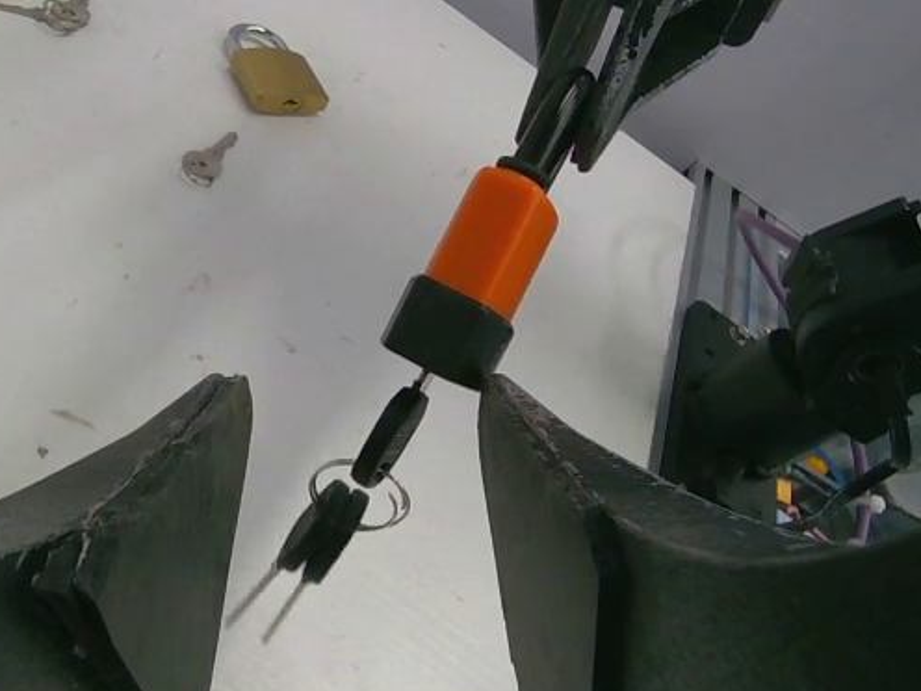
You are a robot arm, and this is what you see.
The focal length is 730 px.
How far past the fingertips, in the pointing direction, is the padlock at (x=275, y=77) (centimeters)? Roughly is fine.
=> 28
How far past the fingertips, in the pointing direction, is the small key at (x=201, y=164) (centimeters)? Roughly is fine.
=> 21
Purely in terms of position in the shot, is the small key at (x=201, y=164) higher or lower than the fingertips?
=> higher
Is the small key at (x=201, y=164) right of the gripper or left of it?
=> left
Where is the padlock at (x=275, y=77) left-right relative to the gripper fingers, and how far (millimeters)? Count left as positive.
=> +52
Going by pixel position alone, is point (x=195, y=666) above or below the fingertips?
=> below
